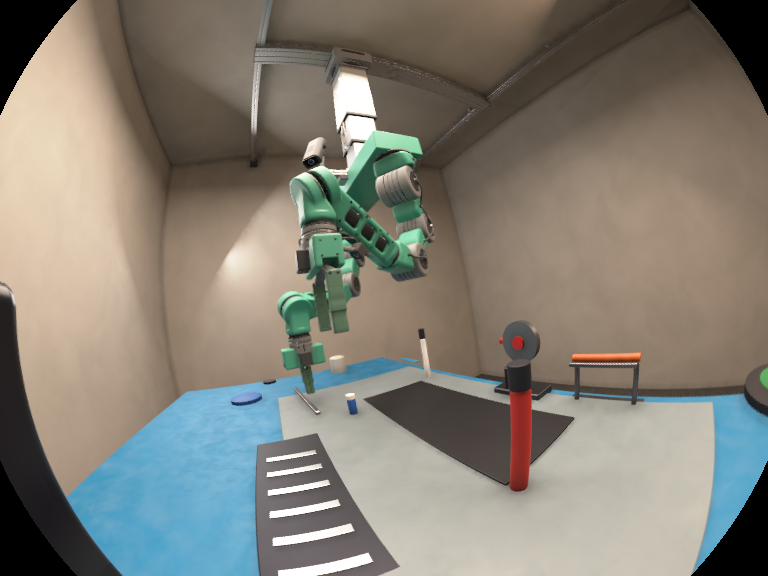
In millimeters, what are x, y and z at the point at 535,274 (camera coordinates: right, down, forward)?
(1333, -119, 1958)

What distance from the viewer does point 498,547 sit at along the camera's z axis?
120 mm

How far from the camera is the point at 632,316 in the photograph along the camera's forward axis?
3.845 feet

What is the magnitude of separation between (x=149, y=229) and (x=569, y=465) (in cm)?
232.4

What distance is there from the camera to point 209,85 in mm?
979

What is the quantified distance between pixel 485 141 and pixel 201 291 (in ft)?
9.726

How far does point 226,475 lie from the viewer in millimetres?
276

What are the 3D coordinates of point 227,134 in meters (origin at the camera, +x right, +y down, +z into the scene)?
(-1.263, -1.239, 1.511)

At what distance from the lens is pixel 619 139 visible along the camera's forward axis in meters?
1.013

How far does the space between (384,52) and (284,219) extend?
152.4 cm

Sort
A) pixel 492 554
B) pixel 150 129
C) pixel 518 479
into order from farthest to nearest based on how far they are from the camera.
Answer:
pixel 150 129
pixel 518 479
pixel 492 554

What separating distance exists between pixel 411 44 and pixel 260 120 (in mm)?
1228

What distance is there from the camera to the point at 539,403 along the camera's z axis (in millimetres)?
376

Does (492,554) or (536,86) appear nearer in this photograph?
(492,554)

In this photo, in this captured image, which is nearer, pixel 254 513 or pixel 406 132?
pixel 254 513

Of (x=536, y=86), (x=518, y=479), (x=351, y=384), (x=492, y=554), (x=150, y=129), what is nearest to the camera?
(x=492, y=554)

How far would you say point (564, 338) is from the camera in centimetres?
172.8

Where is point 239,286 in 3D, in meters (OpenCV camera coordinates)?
(-1.136, -0.012, 1.774)

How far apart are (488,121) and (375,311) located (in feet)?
6.941

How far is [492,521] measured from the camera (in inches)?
6.16

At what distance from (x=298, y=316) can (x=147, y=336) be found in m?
1.468

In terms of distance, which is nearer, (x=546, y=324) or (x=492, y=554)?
(x=492, y=554)

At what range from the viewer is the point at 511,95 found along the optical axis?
1523mm
